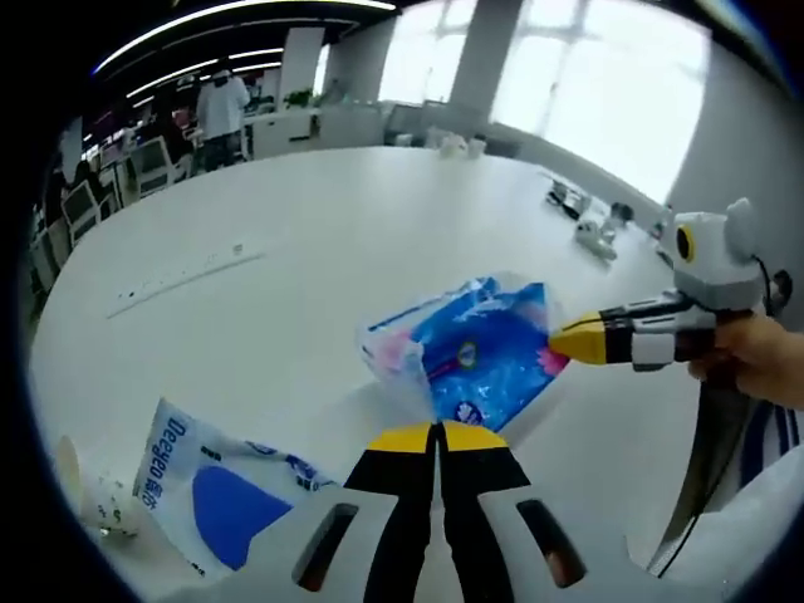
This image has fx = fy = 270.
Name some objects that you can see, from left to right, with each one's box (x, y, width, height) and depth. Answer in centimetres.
1. white blue plastic package: [358, 273, 210, 159]; 16.5 cm
2. white paper cup: [467, 138, 19, 22]; 97.1 cm

